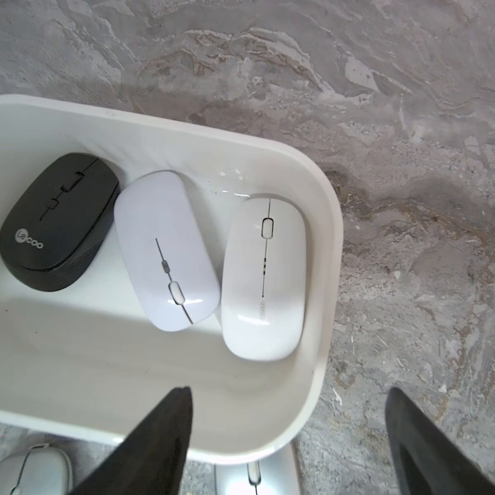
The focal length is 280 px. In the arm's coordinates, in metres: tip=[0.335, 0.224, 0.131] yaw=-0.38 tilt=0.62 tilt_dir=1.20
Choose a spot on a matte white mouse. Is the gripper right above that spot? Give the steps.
Matte white mouse: pixel (264, 279)
Going straight down, the gripper lands at: (291, 346)
Offset right in the image ≈ -0.018 m
Offset up in the image ≈ 0.042 m
Image right, in the arm's axes = (cos(yaw), sin(yaw)) = (cos(-0.38), sin(-0.38)) = (0.929, -0.371)
Image up, in the arm's axes = (-sin(yaw), cos(yaw)) = (0.371, 0.929)
Move = offset right * image right + offset up * image up = -0.018 * (0.929, -0.371) + 0.042 * (0.371, 0.929) = (-0.001, 0.046) m
Target = tip + move = (0.335, 0.224) + (-0.001, 0.046) = (0.334, 0.270) m
Length of the move = sqrt((-0.001)^2 + 0.046^2) = 0.046 m
Lined up (within 0.02 m)? 0.046 >= 0.02, so no
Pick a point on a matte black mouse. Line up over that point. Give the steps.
Matte black mouse: pixel (57, 222)
Going straight down, the gripper lands at: (291, 346)
Offset right in the image ≈ -0.162 m
Offset up in the image ≈ 0.077 m
Image right, in the arm's axes = (cos(yaw), sin(yaw)) = (cos(-0.38), sin(-0.38)) = (0.929, -0.371)
Image up, in the arm's axes = (-sin(yaw), cos(yaw)) = (0.371, 0.929)
Move = offset right * image right + offset up * image up = -0.162 * (0.929, -0.371) + 0.077 * (0.371, 0.929) = (-0.122, 0.132) m
Target = tip + move = (0.335, 0.224) + (-0.122, 0.132) = (0.213, 0.356) m
Length of the move = sqrt((-0.122)^2 + 0.132^2) = 0.180 m
Lined up to begin with (within 0.02 m)? 0.180 >= 0.02, so no
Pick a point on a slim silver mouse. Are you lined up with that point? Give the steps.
Slim silver mouse: pixel (267, 477)
Going straight down, the gripper lands at: (291, 346)
Offset right in the image ≈ -0.015 m
Offset up in the image ≈ -0.077 m
Image right, in the arm's axes = (cos(yaw), sin(yaw)) = (cos(-0.38), sin(-0.38)) = (0.929, -0.371)
Image up, in the arm's axes = (-sin(yaw), cos(yaw)) = (0.371, 0.929)
Move = offset right * image right + offset up * image up = -0.015 * (0.929, -0.371) + (-0.077) * (0.371, 0.929) = (-0.043, -0.066) m
Target = tip + move = (0.335, 0.224) + (-0.043, -0.066) = (0.292, 0.158) m
Length of the move = sqrt((-0.043)^2 + (-0.066)^2) = 0.079 m
Lined up (within 0.02 m)? 0.079 >= 0.02, so no
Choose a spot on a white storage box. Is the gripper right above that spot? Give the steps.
White storage box: pixel (60, 363)
Going straight down, the gripper lands at: (291, 346)
Offset right in the image ≈ -0.157 m
Offset up in the image ≈ -0.012 m
Image right, in the arm's axes = (cos(yaw), sin(yaw)) = (cos(-0.38), sin(-0.38)) = (0.929, -0.371)
Image up, in the arm's axes = (-sin(yaw), cos(yaw)) = (0.371, 0.929)
Move = offset right * image right + offset up * image up = -0.157 * (0.929, -0.371) + (-0.012) * (0.371, 0.929) = (-0.150, 0.047) m
Target = tip + move = (0.335, 0.224) + (-0.150, 0.047) = (0.185, 0.271) m
Length of the move = sqrt((-0.150)^2 + 0.047^2) = 0.157 m
Lined up (within 0.02 m)? 0.157 >= 0.02, so no
